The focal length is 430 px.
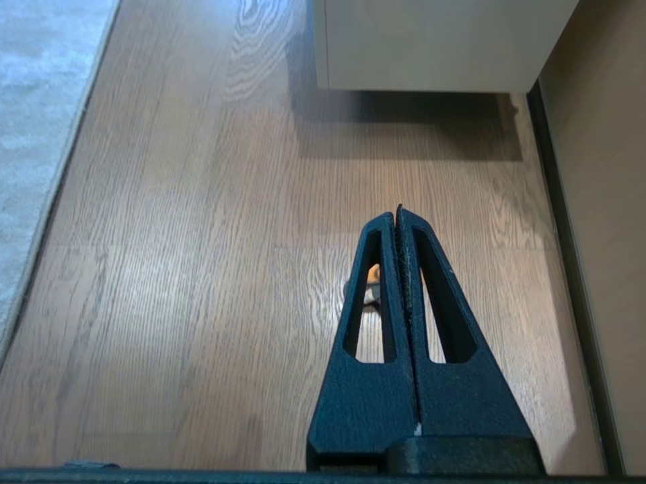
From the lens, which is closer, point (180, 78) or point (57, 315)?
point (57, 315)

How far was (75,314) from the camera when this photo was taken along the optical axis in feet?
2.398

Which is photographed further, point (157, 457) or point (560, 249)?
point (560, 249)

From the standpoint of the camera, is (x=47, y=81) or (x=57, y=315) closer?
(x=57, y=315)

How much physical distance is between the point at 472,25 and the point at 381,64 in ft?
0.499

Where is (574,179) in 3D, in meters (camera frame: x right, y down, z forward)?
(0.427, -0.106, 0.693)

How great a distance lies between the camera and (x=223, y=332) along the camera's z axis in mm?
707

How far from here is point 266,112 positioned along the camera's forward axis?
0.887 metres

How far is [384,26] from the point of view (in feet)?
2.075

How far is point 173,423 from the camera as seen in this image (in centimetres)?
65.6

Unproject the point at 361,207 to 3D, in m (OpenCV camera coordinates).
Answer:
(0.071, -0.064, 0.790)

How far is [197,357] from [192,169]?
13.92 inches

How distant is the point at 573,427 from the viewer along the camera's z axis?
62.4 centimetres

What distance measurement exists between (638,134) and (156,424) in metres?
0.795

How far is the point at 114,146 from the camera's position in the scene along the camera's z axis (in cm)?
86.2

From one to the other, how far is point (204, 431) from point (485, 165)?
67.7 centimetres

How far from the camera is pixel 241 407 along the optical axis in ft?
2.165
